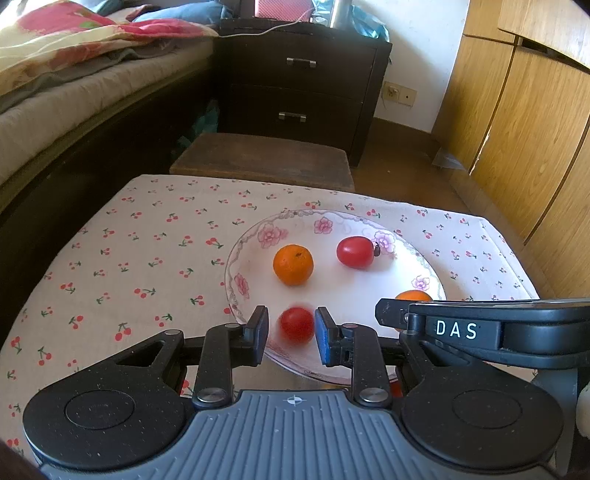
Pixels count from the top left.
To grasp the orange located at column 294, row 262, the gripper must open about 3.3 centimeters.
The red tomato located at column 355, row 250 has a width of 3.5 centimeters.
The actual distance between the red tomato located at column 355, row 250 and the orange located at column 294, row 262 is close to 6.3 centimeters.
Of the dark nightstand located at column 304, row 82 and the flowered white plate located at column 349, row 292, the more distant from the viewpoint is the dark nightstand.
